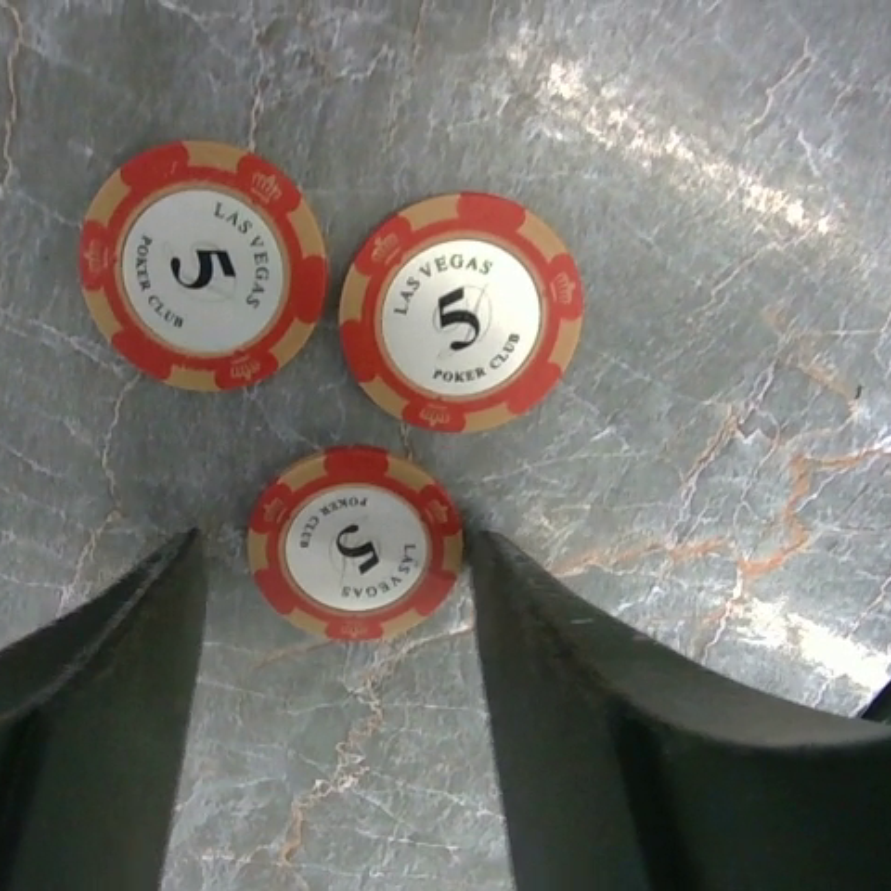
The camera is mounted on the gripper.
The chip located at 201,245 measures 39 mm across.
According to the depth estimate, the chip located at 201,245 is 127 mm from the camera.
